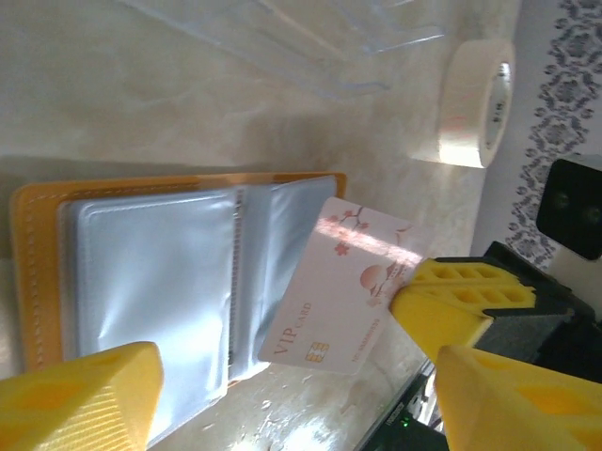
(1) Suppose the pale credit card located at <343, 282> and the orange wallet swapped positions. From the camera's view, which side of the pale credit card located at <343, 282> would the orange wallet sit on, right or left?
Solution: Right.
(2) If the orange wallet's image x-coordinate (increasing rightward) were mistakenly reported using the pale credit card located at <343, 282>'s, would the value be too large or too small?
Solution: Too large.
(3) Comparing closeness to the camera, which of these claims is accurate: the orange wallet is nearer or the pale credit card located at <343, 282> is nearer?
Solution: The orange wallet is nearer.
